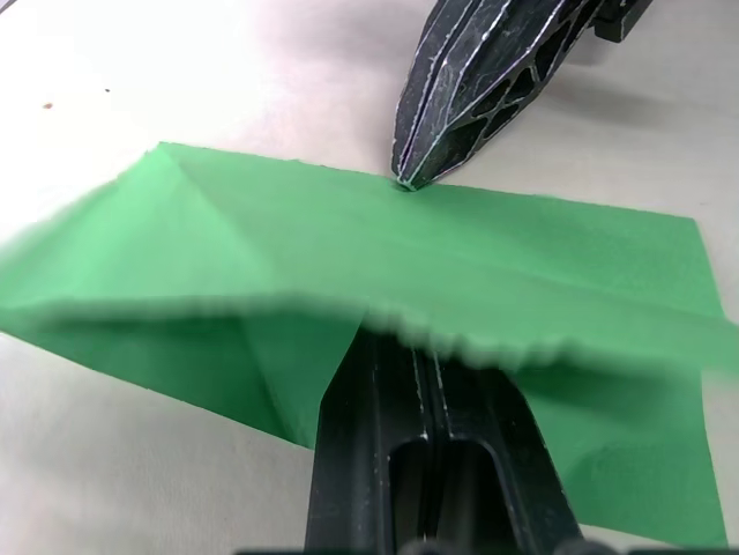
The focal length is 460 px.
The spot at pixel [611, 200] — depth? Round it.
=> 12 cm.
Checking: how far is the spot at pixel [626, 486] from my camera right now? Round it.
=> 8 cm.
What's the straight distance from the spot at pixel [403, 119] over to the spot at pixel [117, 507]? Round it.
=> 11 cm.
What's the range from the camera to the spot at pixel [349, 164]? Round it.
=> 13 cm.
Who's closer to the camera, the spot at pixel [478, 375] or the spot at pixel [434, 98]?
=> The spot at pixel [478, 375].
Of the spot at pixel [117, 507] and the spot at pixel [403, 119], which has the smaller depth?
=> The spot at pixel [117, 507].
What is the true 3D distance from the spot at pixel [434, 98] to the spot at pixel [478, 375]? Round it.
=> 7 cm.
